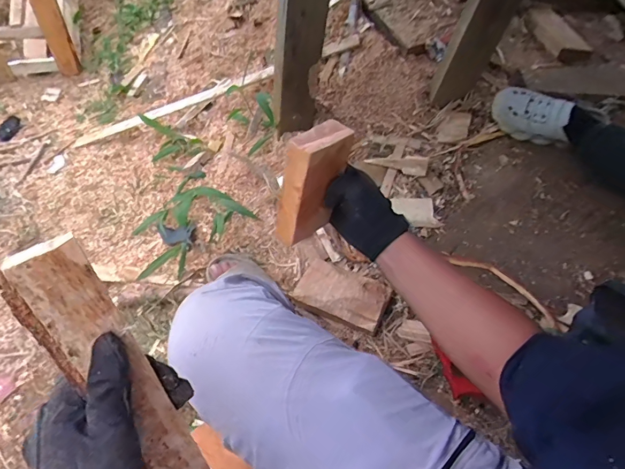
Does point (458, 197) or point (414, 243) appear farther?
point (458, 197)

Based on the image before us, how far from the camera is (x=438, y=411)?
46.9 cm

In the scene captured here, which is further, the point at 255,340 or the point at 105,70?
the point at 105,70

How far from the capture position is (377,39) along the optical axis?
3.911ft

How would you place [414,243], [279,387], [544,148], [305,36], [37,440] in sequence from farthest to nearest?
[544,148]
[305,36]
[414,243]
[279,387]
[37,440]

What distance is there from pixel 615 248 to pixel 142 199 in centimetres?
122.8

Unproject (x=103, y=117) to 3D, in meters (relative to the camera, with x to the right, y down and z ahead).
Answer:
(-0.795, -0.445, 1.585)

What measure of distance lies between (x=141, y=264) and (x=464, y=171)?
2.914ft

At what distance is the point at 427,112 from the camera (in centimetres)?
115.1

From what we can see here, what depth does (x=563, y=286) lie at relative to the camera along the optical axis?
0.896 metres

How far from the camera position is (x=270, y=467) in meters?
0.448

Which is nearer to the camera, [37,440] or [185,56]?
[37,440]

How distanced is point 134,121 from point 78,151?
0.705ft

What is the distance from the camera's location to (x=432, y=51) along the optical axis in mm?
1160

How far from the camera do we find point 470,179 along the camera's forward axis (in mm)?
1074

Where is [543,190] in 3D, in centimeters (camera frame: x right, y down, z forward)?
(55.5, -10.5, 100.2)

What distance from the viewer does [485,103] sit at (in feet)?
3.694

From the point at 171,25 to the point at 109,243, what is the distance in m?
1.112

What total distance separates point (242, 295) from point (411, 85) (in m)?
0.877

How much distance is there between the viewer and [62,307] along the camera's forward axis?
0.270 metres

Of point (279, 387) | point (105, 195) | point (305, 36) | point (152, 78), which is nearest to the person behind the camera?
point (279, 387)

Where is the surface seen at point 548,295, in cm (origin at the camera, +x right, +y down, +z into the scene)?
(50.9, 13.1, 90.0)

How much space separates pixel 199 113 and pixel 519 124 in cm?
95.9
